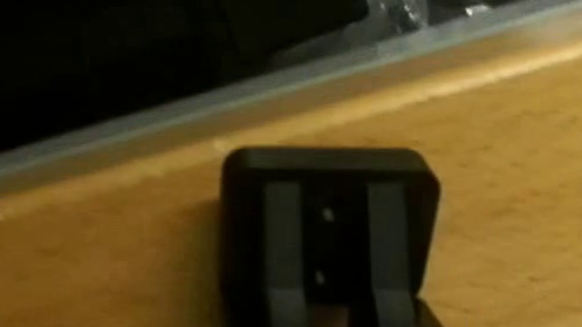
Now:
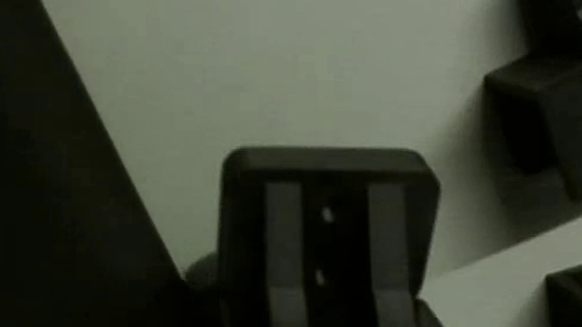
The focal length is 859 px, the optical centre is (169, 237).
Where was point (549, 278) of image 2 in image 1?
out of view
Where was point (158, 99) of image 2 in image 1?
out of view
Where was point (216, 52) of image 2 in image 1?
out of view
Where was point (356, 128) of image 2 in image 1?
out of view
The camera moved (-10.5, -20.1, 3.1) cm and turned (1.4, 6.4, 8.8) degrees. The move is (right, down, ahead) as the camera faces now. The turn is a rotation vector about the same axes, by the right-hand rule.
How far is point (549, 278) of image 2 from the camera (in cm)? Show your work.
Match in image 1: out of view, so can't triangulate
Depth by eye ≈ 25.6 cm
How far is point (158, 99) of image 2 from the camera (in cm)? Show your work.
Match in image 1: out of view, so can't triangulate
Depth by eye ≈ 23.4 cm
